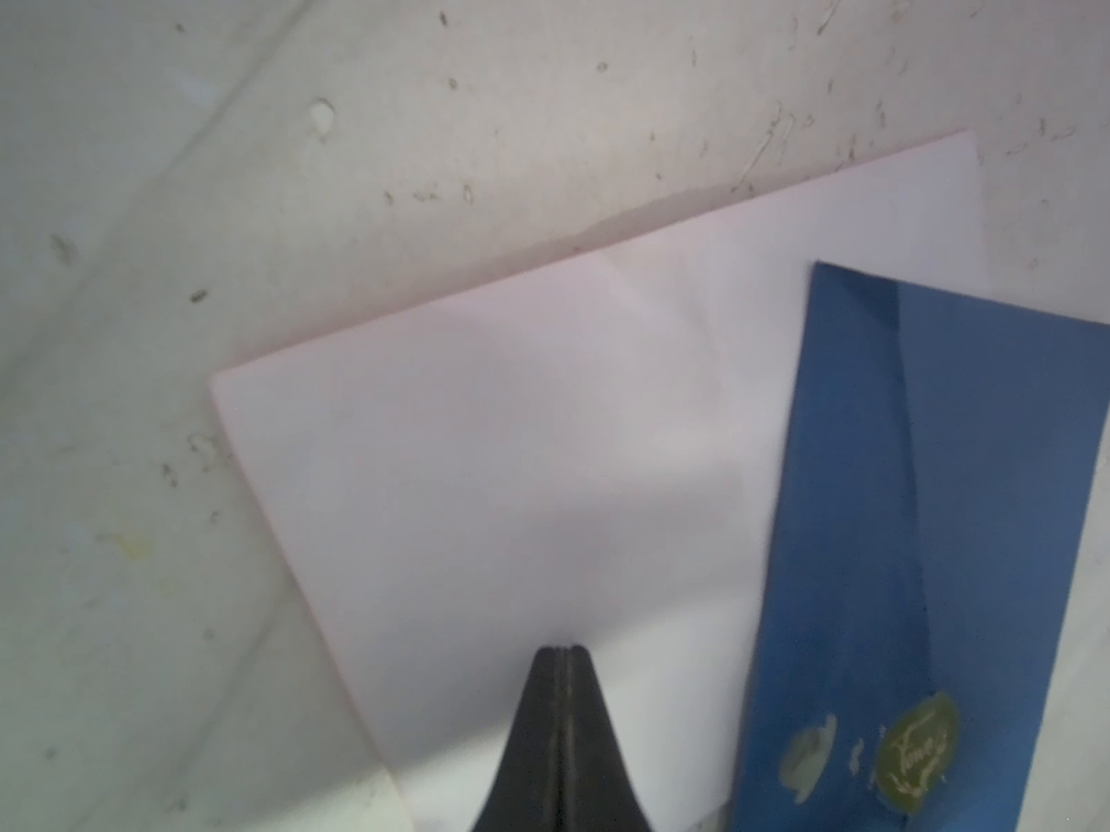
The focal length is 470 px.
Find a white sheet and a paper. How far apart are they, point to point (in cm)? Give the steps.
White sheet: at (509, 457), depth ≈ 9.0 cm
Paper: at (953, 394), depth ≈ 11.9 cm
Gap in the image plane ≈ 11.1 cm
Depth gap = 11.9 - 9.0 = 2.9 cm
Total distance = √(gap in the image plane² + depth gap²) = √(11.1² + 2.9²) = 11.5 cm
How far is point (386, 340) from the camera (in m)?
0.082
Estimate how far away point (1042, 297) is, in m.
0.125
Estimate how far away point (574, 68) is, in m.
0.085
